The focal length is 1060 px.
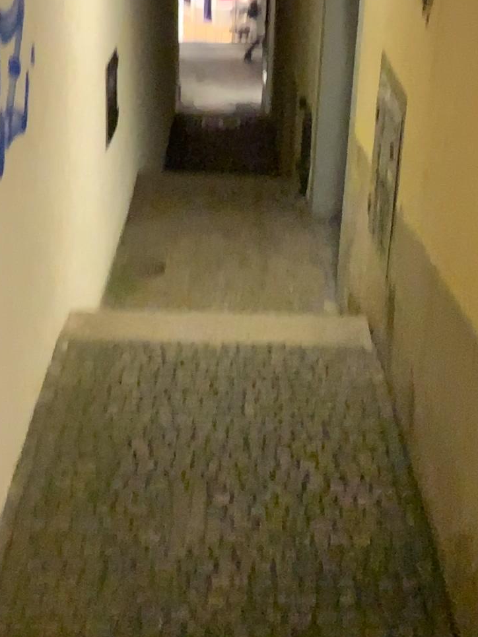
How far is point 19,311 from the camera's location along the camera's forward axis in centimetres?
349

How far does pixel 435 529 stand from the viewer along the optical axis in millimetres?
3265

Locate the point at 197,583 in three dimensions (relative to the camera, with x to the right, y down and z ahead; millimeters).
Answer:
(-115, 742, 3002)

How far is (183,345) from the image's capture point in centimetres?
447

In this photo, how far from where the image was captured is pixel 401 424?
3.88 meters

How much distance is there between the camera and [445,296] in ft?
10.5

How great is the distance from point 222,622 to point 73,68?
2564 mm

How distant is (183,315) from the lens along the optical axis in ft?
15.7

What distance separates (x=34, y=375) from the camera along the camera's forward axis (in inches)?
157

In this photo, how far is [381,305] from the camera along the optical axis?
459cm

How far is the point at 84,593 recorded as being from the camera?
2.91 meters

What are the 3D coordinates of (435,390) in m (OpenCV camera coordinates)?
(0.62, 0.23, 3.32)

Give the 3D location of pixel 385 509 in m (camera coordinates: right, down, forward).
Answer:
(0.47, 0.61, 3.41)
